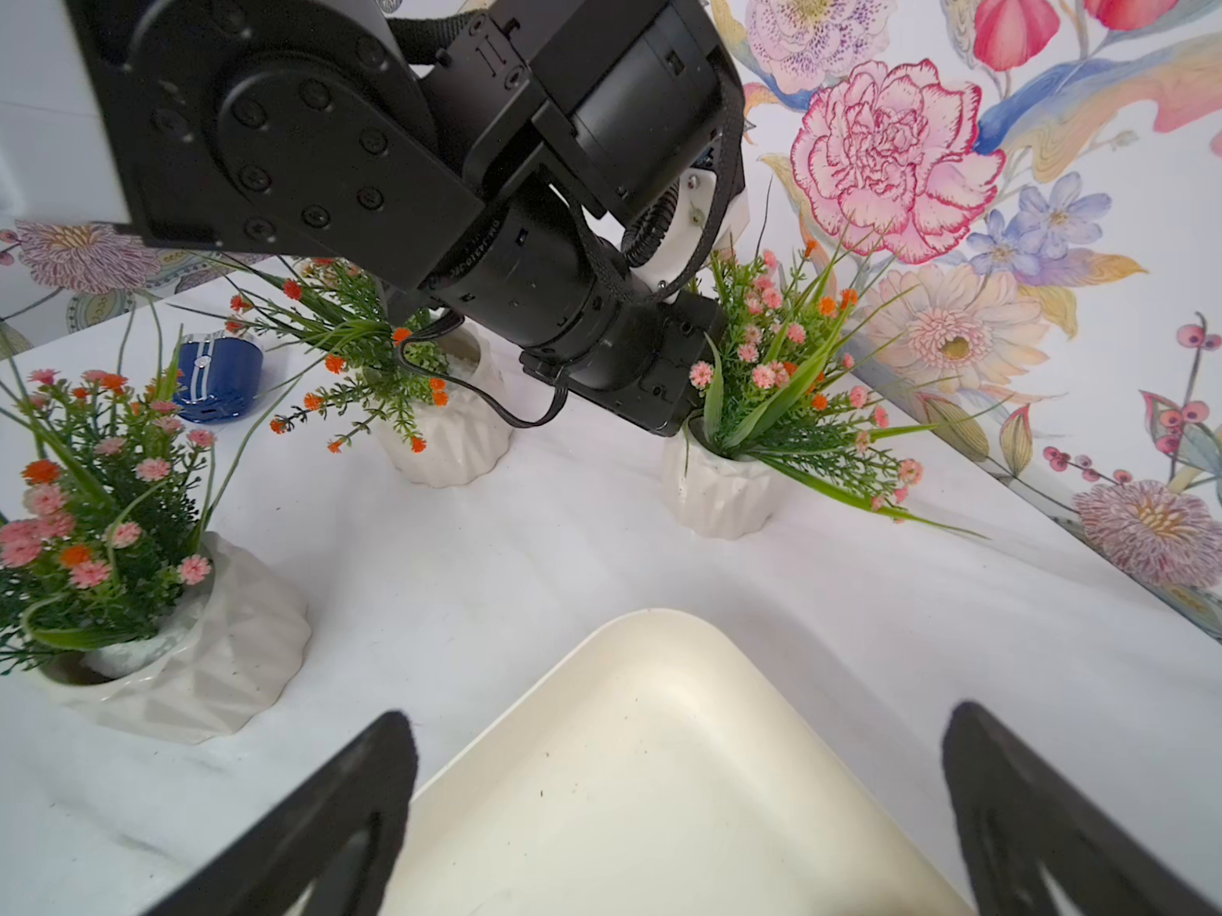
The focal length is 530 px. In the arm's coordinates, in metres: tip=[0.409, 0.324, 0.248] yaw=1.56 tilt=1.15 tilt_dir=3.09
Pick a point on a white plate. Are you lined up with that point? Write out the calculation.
White plate: pixel (649, 805)
Spot straight below the gripper: (634, 853)
Gap right in the picture ≈ 0.007 m
Gap up in the picture ≈ 0.019 m
Picture right, in the arm's axes = (cos(yaw), sin(yaw)) = (cos(1.56), sin(1.56)) = (0.011, 1.000)
Picture up, in the arm's axes = (-sin(yaw), cos(yaw)) = (-1.000, 0.011)
Move = gap right × picture right + gap up × picture up = 0.007 × (0.011, 1.000) + 0.019 × (-1.000, 0.011) = (-0.019, 0.007) m
New position = tip + move = (0.409, 0.324) + (-0.019, 0.007) = (0.390, 0.331) m
Distance to move = √((-0.019)² + 0.007²) = 0.02025 m
Lined up (within 0.02 m)? 0.02025 ≥ 0.02, so no
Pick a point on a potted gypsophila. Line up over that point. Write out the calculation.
Potted gypsophila: pixel (100, 593)
Spot straight below the gripper: (634, 853)
Gap right in the picture ≈ -0.213 m
Gap up in the picture ≈ 0.065 m
Picture right, in the arm's axes = (cos(yaw), sin(yaw)) = (cos(1.56), sin(1.56)) = (0.011, 1.000)
Picture up, in the arm's axes = (-sin(yaw), cos(yaw)) = (-1.000, 0.011)
Move = gap right × picture right + gap up × picture up = -0.213 × (0.011, 1.000) + 0.065 × (-1.000, 0.011) = (-0.067, -0.212) m
New position = tip + move = (0.409, 0.324) + (-0.067, -0.212) = (0.342, 0.112) m
Distance to move = √((-0.067)² + (-0.212)²) = 0.222 m
Lined up before moving (within 0.02 m)? 0.222 ≥ 0.02, so no
